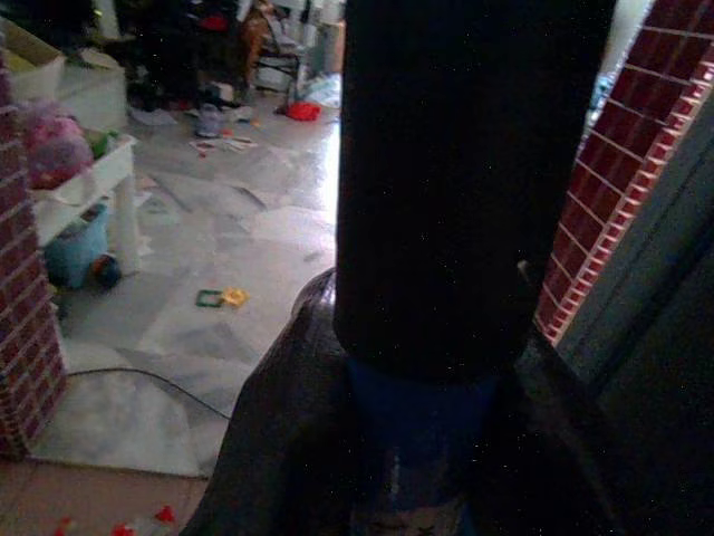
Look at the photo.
Distance, the spot at pixel (465, 423) to the spot at pixel (518, 369), in centimetres? Reply in plain English.
Answer:
The vector from the spot at pixel (465, 423) to the spot at pixel (518, 369) has a length of 1.1 centimetres.
Distance, the spot at pixel (654, 73) to the spot at pixel (659, 290), in centimetres? Reply in plain English.
Answer:
The vector from the spot at pixel (654, 73) to the spot at pixel (659, 290) has a length of 30.0 centimetres.
Distance, the spot at pixel (185, 469) to the spot at pixel (614, 308), in centimetres? Reply in plain English.
Answer:
The vector from the spot at pixel (185, 469) to the spot at pixel (614, 308) has a length of 82.6 centimetres.
